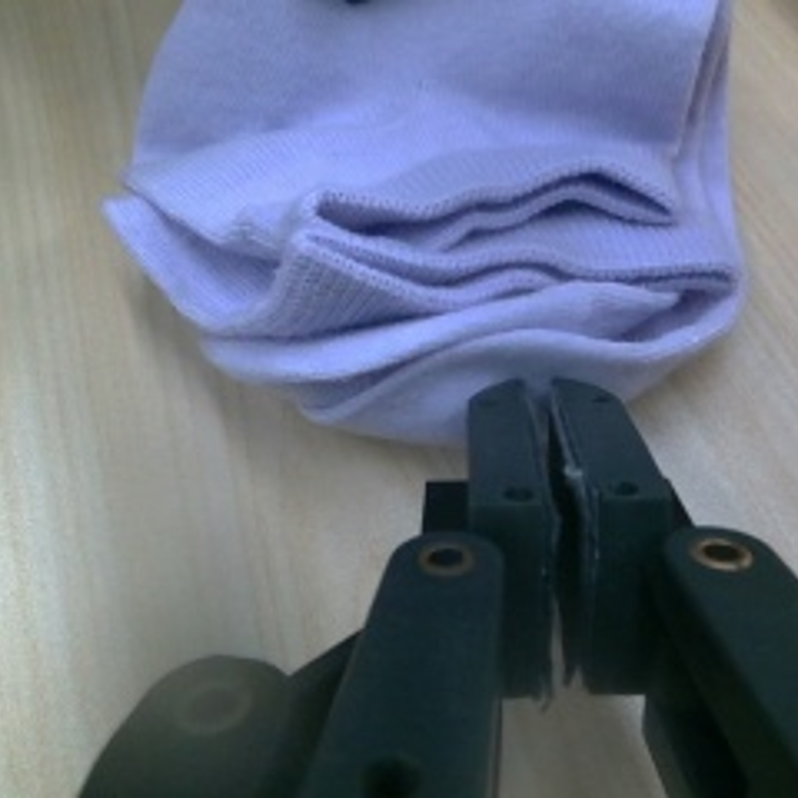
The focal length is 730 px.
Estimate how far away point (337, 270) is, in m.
0.09
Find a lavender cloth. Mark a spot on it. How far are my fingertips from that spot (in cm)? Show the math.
Where the fingertips would meet: at (531, 440), depth ≈ 11.2 cm
Lavender cloth: at (423, 214), depth ≈ 9.0 cm
Forward = object depth − fingertip depth = 9.0 − 11.2 = -2.2 cm
Right of the fingertips ≈ -1.5 cm
Down from the fingertips ≈ -2.9 cm
Distance = √(forward² + right² + down²) = √((-2.2)² + (-1.5)² + (-2.9)²) = 3.9 cm
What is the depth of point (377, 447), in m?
0.12
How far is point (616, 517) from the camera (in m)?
0.07
